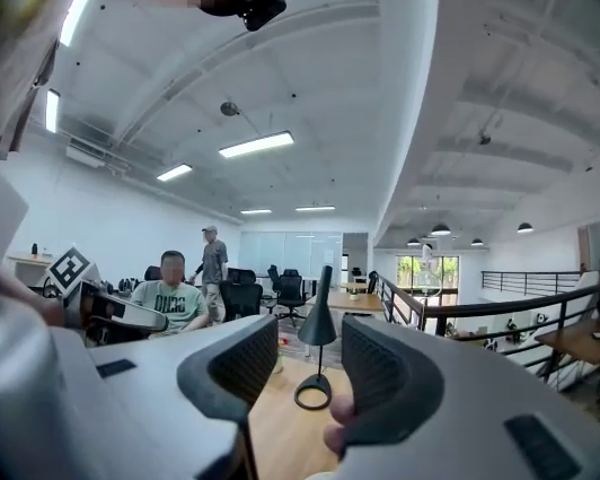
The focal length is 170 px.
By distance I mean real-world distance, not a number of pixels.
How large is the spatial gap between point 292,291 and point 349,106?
3621 mm

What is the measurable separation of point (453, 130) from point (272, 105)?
310.1cm

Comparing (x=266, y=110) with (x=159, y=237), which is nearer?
(x=266, y=110)

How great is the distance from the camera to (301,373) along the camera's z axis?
0.69 meters

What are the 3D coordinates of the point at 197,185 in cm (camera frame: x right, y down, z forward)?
(-330.5, -171.8, 492.3)

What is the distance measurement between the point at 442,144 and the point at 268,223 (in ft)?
18.40

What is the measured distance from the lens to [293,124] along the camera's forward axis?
105.68 inches

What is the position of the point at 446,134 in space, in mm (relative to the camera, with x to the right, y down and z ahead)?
(2555, -1855, 2086)

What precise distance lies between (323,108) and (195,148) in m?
3.01

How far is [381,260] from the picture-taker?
5.52 meters

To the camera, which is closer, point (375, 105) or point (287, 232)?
point (375, 105)

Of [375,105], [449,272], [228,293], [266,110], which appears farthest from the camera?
[449,272]

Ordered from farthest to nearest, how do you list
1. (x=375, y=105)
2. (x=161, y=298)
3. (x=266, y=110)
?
1. (x=266, y=110)
2. (x=375, y=105)
3. (x=161, y=298)

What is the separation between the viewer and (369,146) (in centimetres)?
298.6

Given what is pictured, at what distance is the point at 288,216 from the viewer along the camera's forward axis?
6.09 meters

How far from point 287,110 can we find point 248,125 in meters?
0.84

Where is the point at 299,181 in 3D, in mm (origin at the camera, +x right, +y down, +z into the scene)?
(-27, -1718, 4807)

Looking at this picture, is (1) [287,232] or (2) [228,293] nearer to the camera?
(2) [228,293]

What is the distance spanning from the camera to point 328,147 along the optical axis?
322.7cm

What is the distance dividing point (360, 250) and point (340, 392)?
5.27 metres

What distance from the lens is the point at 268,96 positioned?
6.858 ft

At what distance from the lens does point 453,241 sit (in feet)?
15.26

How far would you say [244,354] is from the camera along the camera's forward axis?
70 mm
